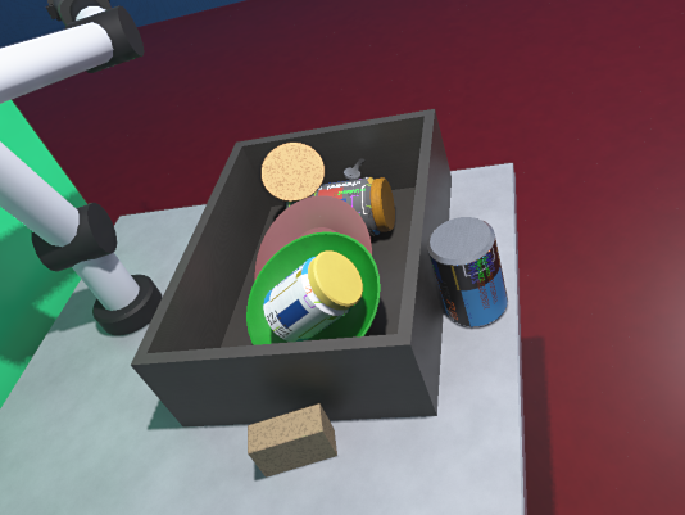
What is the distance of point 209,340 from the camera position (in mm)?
820

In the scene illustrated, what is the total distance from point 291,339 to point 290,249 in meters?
0.126

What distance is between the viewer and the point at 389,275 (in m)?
0.842

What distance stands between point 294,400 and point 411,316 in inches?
6.53

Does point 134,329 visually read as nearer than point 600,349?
Yes

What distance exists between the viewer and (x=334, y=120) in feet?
8.702

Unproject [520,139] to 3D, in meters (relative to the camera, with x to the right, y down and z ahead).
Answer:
(0.606, -0.403, 2.187)

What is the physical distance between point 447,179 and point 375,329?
0.257 metres

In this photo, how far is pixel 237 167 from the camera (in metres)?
0.939

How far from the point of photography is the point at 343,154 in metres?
0.939

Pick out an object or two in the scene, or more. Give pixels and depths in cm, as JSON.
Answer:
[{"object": "jar", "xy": [313, 297], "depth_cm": 69.1}, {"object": "can", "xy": [468, 271], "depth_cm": 67.8}, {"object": "coaster", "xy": [293, 172], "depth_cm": 89.0}, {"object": "box", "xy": [291, 441], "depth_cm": 65.2}]

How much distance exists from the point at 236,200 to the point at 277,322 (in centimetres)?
25.9

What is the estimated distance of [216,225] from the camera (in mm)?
864

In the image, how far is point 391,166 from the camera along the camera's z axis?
93.9cm

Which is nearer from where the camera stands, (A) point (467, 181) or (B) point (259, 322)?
(B) point (259, 322)

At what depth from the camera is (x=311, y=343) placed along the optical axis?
63.8 centimetres

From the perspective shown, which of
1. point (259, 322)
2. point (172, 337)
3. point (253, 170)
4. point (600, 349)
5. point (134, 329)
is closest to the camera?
point (172, 337)

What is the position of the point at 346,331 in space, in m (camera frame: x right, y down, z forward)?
(0.005, 0.086, 0.760)
